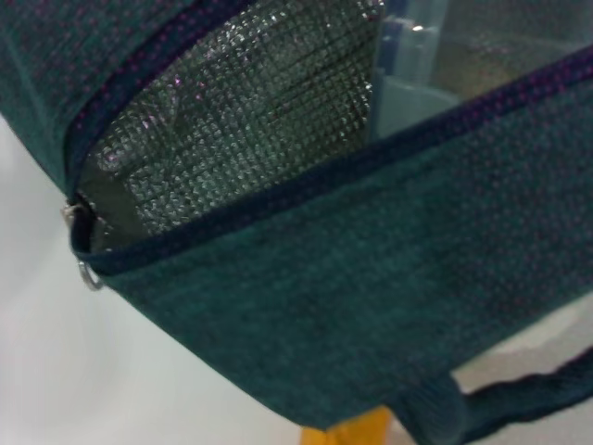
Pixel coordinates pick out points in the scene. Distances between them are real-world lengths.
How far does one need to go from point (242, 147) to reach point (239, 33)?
0.059 meters

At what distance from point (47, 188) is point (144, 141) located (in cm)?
5.1

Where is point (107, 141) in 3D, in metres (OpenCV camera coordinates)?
(-0.096, -0.041, 0.278)

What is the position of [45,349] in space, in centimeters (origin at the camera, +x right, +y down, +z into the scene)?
(-11.7, 5.7, 25.7)

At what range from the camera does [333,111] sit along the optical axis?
0.954 ft

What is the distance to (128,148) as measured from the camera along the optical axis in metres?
0.280

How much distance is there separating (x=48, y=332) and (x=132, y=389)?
47 millimetres

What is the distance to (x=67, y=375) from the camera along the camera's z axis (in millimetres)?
255

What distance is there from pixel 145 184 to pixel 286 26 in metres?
0.108

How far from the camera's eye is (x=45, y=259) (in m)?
0.267

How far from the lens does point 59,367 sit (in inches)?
10.06

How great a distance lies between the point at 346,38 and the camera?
0.292 meters

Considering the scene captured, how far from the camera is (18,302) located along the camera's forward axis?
0.860 feet

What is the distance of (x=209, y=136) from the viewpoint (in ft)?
0.939

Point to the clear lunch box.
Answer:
(412,79)
